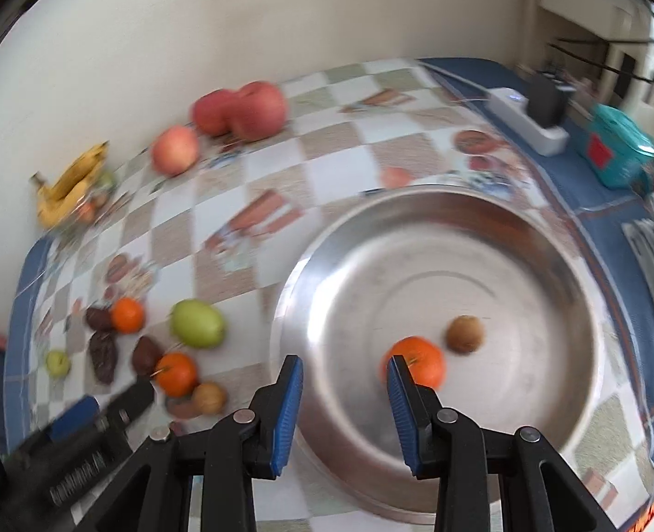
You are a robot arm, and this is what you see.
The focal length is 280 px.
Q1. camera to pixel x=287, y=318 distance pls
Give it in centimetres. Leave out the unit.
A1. 17.8

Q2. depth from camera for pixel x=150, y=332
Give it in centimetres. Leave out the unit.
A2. 22.8

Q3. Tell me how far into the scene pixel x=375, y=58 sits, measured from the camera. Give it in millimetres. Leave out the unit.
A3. 381

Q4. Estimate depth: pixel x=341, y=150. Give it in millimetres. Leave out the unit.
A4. 269

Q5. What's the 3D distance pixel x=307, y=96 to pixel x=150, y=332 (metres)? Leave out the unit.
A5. 0.359

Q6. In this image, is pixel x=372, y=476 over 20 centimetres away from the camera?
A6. No.

